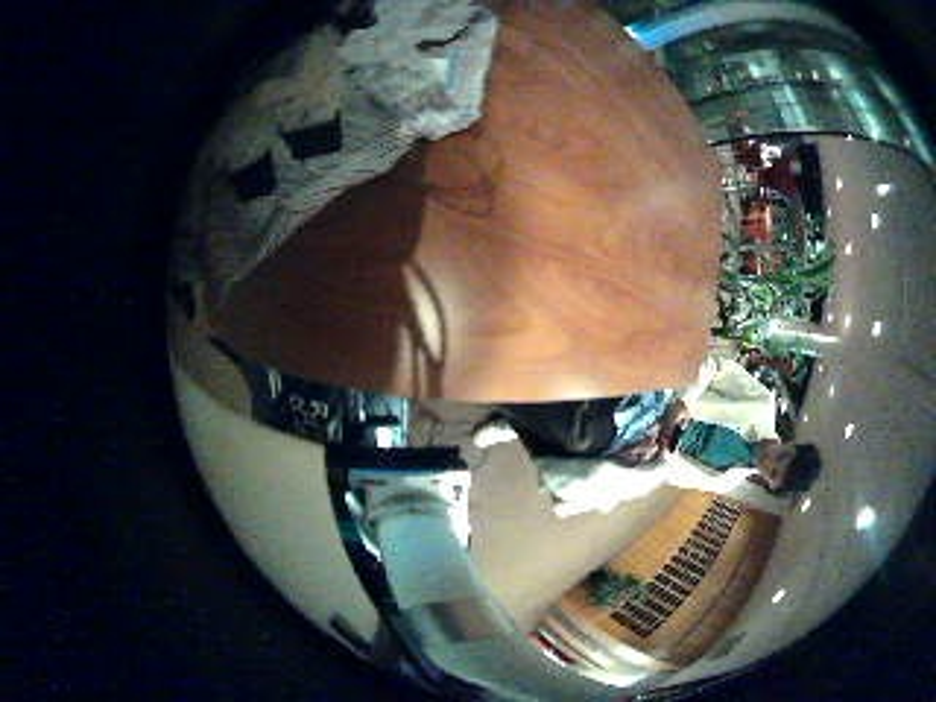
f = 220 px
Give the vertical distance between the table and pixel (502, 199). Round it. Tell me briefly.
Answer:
It's 0.00 m up.
